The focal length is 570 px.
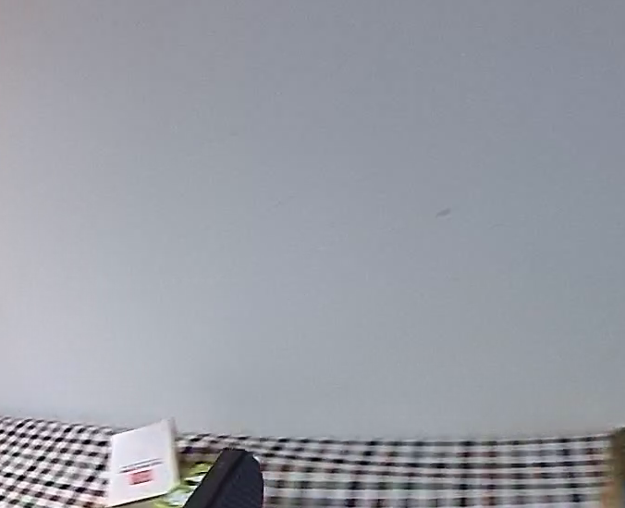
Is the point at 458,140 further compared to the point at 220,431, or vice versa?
the point at 220,431

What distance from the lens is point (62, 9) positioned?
330 millimetres

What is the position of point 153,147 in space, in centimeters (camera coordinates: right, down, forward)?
(-9.7, -6.4, 33.1)

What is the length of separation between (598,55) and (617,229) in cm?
9.2

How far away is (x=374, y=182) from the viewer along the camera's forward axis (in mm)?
299

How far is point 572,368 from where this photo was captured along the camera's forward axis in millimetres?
290

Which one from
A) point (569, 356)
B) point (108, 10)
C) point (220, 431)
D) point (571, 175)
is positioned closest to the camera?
point (571, 175)

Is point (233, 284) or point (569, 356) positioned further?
point (233, 284)

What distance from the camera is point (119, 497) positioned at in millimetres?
262

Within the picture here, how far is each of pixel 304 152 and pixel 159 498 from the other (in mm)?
194

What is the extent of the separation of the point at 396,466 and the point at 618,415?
0.135 meters

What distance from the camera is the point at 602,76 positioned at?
0.824 feet

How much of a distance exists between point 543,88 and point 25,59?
334mm

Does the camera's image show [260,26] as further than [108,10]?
No

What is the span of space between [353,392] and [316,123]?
0.156 meters

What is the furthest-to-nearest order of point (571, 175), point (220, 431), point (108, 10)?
point (220, 431) → point (108, 10) → point (571, 175)

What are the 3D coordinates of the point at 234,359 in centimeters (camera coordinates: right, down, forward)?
(-5.0, 6.4, 34.8)

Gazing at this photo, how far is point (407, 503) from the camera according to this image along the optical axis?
0.264 metres

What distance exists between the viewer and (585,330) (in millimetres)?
283

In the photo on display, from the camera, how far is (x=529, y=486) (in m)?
0.257

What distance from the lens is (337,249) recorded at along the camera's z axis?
1.028ft

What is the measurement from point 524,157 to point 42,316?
0.343 m

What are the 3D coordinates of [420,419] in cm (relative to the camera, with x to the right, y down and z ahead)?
(6.2, 9.8, 32.3)
